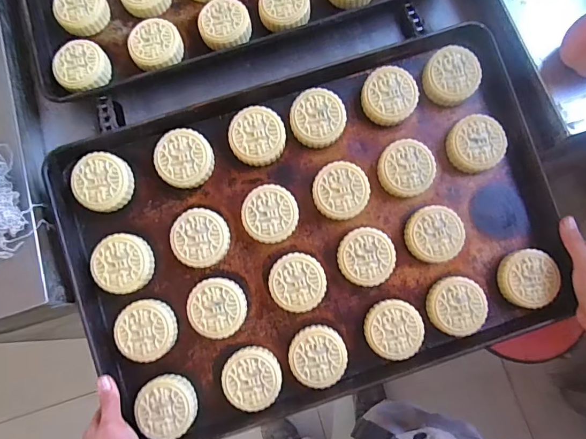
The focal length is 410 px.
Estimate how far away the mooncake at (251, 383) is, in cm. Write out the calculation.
Opposite edges: (251, 346), (251, 412)
Physical span ≈ 8.1 cm
Span in pixels = 412 - 346 = 66 px
Distance = focal length * physical span / span in pixels = 410 * 8.1 / 66 = 50.3 cm
